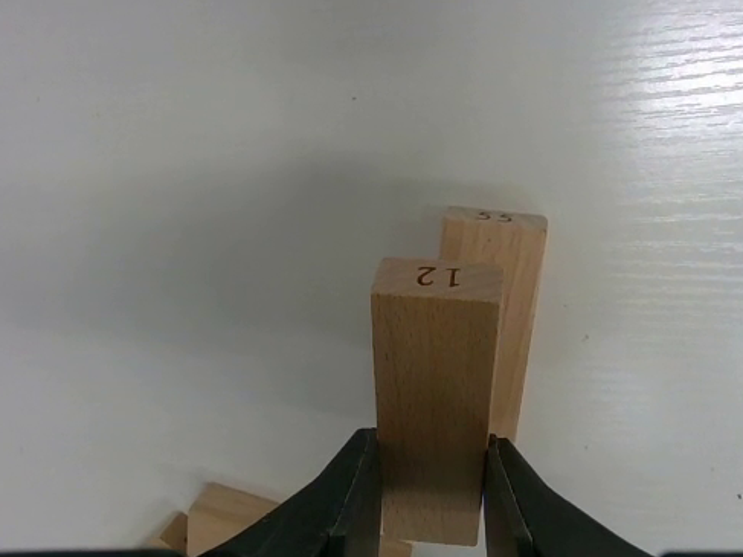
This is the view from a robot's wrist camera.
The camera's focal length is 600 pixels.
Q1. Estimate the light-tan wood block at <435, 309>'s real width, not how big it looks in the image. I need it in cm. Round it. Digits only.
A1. 2

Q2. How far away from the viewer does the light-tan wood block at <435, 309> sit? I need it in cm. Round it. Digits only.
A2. 11

